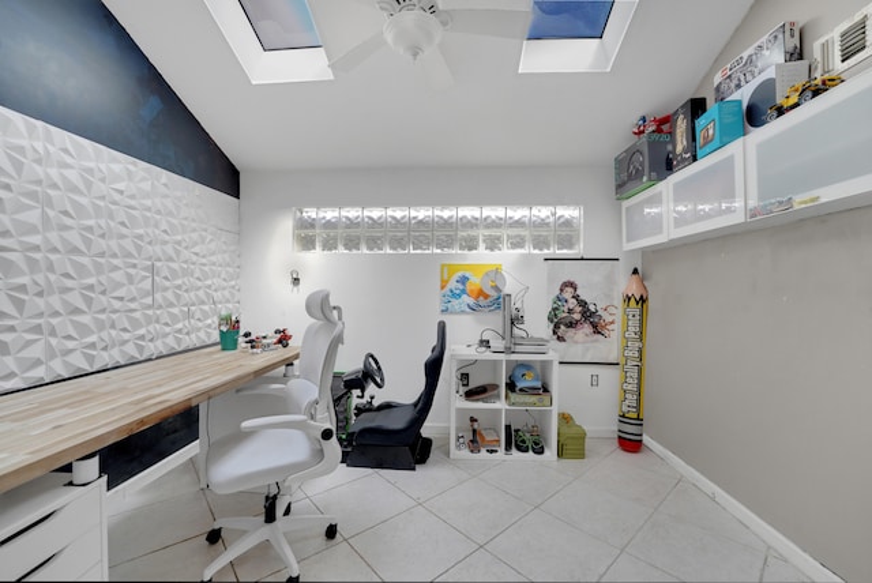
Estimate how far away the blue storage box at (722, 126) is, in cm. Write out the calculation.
Endpoints: (740, 99), (697, 159)
Real span ≈ 40.1 cm
Apparent span = √((740 − 697)² + (159 − 99)²) = 74 px
Focal length ≈ 310 px
Depth = focal length × real span / apparent span = 310 × 40.1 / 74 = 168.0 cm
